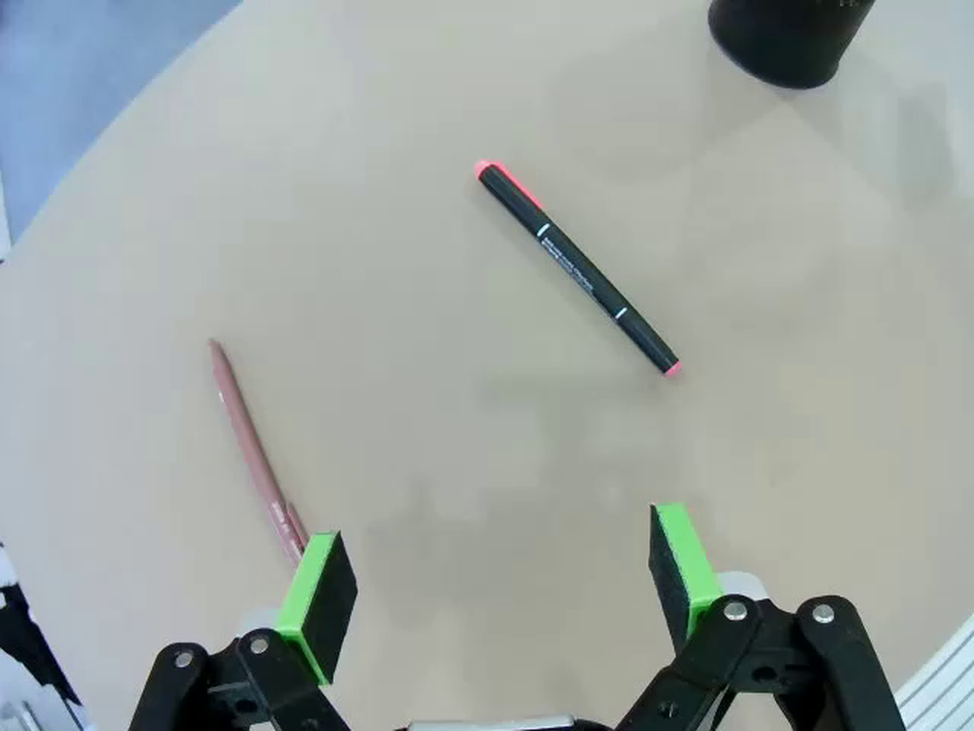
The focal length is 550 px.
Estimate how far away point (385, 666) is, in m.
0.25
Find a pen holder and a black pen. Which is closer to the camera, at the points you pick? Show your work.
Pen holder: at (786, 41), depth ≈ 21.1 cm
Black pen: at (502, 183), depth ≈ 25.4 cm
Comparison: 21.1 < 25.4
Closer: pen holder
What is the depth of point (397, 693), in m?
0.25
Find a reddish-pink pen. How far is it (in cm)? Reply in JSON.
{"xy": [248, 442], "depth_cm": 26.8}
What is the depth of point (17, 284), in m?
0.32
